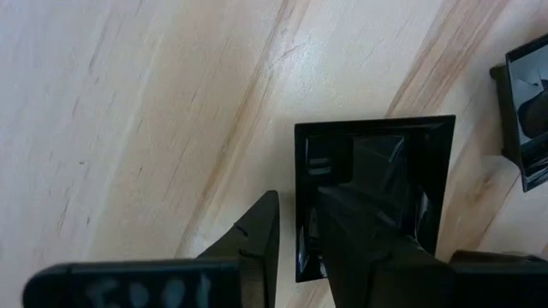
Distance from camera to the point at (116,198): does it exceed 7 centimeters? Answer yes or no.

yes

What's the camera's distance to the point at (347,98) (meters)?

0.104 meters

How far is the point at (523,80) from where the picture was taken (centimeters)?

10.9 centimeters

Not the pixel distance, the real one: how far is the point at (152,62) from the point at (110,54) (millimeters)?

12 millimeters

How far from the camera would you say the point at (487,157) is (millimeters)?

126 millimeters

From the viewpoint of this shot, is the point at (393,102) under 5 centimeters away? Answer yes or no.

no

